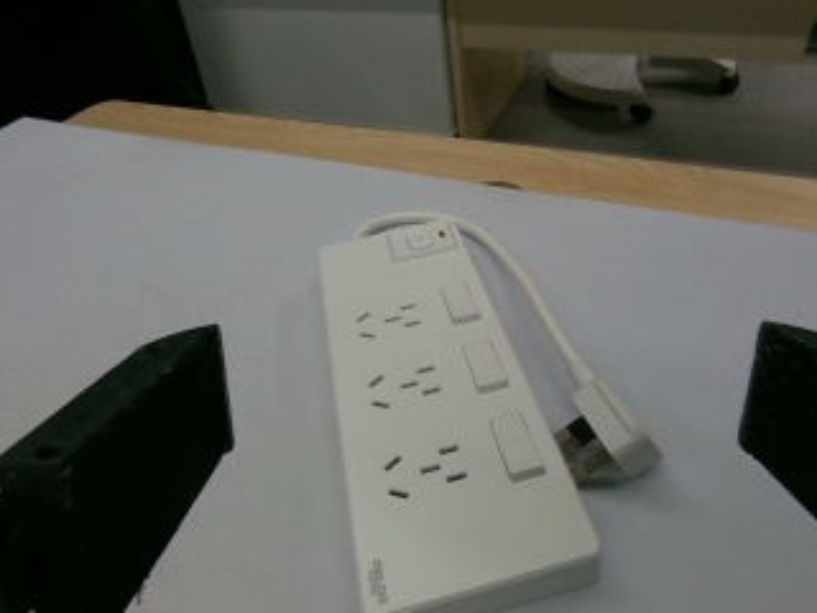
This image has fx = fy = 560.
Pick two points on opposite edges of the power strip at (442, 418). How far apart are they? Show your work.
True size ≈ 8.3 cm
Endpoints: (342, 431), (537, 406)
Size in pixels = sqrt((537 - 342)^2 + (431 - 406)^2) = 197 px
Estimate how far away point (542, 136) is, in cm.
170.5
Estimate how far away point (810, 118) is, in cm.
160.8
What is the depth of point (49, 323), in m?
0.352
